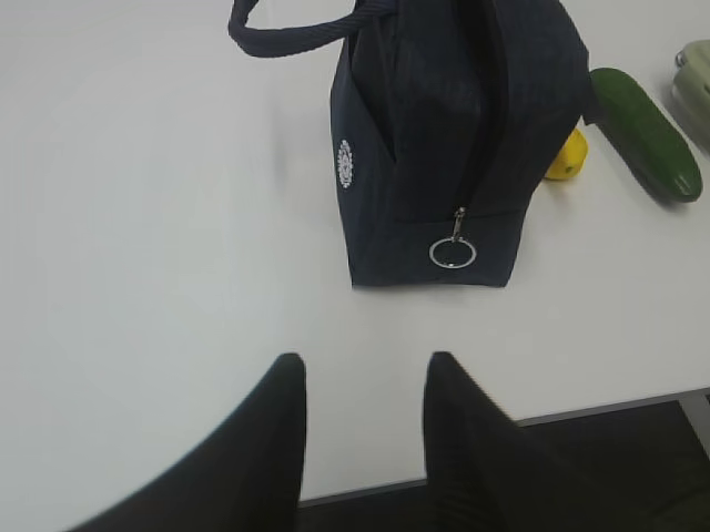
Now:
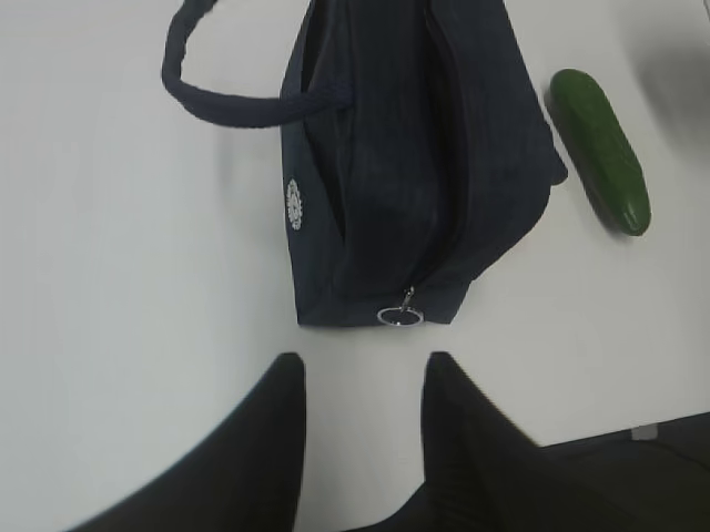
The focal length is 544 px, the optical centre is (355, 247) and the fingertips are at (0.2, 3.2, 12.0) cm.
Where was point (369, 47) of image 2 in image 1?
out of view
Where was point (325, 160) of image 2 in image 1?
[372, 94]
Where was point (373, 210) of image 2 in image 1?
[419, 101]
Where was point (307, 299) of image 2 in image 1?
[359, 249]
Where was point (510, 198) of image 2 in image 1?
[550, 89]
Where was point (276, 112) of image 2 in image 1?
[325, 33]
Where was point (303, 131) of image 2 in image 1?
[350, 79]
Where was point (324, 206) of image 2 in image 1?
[373, 138]
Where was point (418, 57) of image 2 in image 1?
out of view
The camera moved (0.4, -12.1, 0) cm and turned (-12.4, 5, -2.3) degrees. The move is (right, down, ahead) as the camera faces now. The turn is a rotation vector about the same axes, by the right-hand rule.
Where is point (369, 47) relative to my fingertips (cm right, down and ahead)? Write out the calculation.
Match in image 1: out of view, so can't triangulate
Estimated depth ≈ 27.2 cm
Right of the camera = (x - centre x) × depth / focal length = (369 - 355) × 27.2 / 544 = 0.7 cm
Down from the camera = (y - centre y) × depth / focal length = (47 - 247) × 27.2 / 544 = -10.0 cm
Offset = (right, down, depth) - fingertips = (0.7, -10.0, 27.2) - (0.2, 3.2, 12.0) = (0.5, -13.2, 15.2) cm
Between the fingers? no
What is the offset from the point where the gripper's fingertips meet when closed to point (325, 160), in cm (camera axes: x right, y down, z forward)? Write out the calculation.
Match in image 1: (372, 94)
Lens distortion: small
Without the rotation = (372, 94) rotated by (12.4, -5, 2.3) degrees = (333, -44)
Parallax in y = -44 - 160 = -204 px
Pixels from centre = -44 - 247 = -291 px
Depth = (focal length × move down - pixels from centre × move ahead) / parallax = (544 × (-12.1) - (-291) × 0) / (-204) = (-6582.4 - 0) / (-204) = -6582.4 / (-204) = 32.3 cm
Right of the camera = (x - centre x) × depth / focal length = (325 - 355) × 32.3 / 544 = -1.8 cm
Down from the camera = (y - centre y) × depth / focal length = (160 - 247) × 32.3 / 544 = -5.2 cm
Offset = (right, down, depth) - fingertips = (-1.8, -5.2, 32.3) - (0.2, 3.2, 12.0) = (-2.0, -8.4, 20.3) cm
Between the fingers? no
